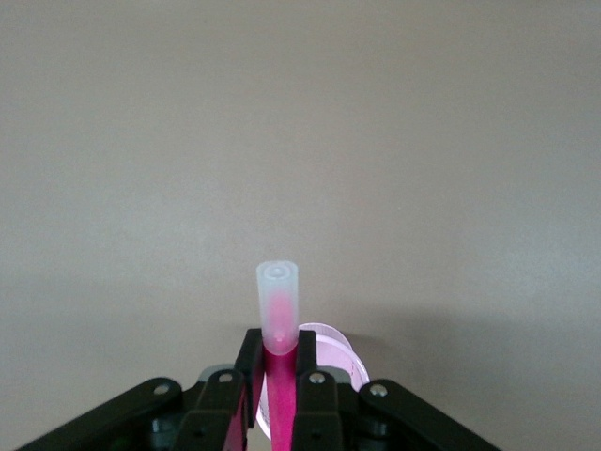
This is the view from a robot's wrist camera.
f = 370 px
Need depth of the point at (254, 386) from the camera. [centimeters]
In camera coordinates, the point at (254, 386) has a depth of 13.4 centimeters.

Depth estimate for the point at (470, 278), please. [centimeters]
The depth of the point at (470, 278) is 37.1 centimeters.

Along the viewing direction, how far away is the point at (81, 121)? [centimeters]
The camera is separated from the point at (81, 121) by 42.0 centimeters.

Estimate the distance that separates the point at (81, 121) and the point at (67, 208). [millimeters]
The point at (81, 121) and the point at (67, 208) sit about 103 millimeters from each other.

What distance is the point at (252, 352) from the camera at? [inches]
The estimated depth of the point at (252, 352) from the camera is 5.5 inches.

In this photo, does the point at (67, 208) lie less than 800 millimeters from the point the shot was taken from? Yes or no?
yes

